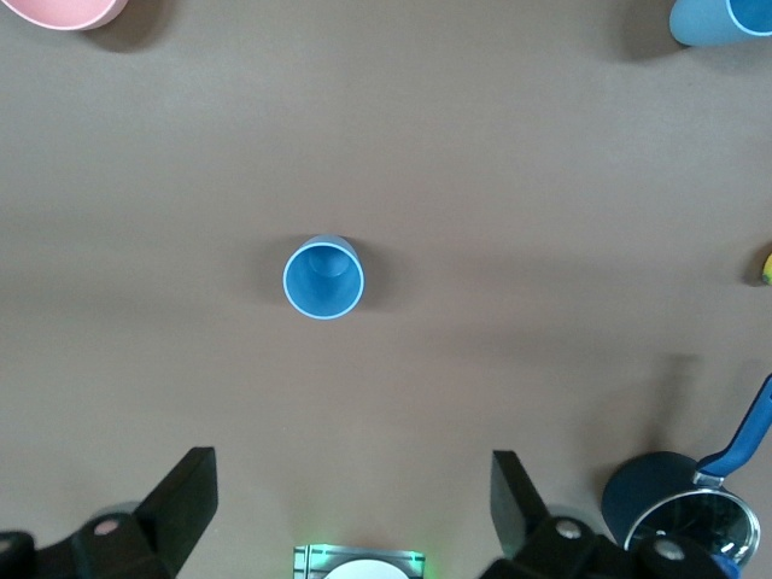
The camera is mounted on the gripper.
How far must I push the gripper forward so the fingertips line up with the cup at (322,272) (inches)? Roughly 15.8 inches.
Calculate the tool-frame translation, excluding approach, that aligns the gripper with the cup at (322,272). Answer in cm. Left: 6.5 centimeters; up: 3.7 centimeters.
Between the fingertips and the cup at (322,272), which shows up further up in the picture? The cup at (322,272).
